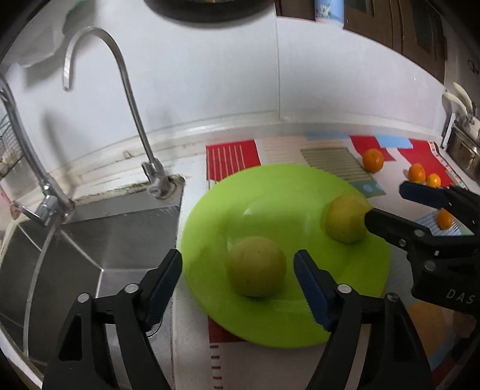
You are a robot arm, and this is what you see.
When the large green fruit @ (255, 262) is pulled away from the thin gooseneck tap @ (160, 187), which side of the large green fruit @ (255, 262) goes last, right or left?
left
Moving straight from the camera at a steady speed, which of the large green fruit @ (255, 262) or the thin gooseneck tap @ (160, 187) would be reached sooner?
the large green fruit
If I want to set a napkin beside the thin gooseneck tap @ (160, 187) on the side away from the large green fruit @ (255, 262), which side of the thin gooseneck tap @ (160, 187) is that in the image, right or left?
left
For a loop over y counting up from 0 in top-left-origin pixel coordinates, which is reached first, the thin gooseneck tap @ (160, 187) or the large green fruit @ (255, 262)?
the thin gooseneck tap
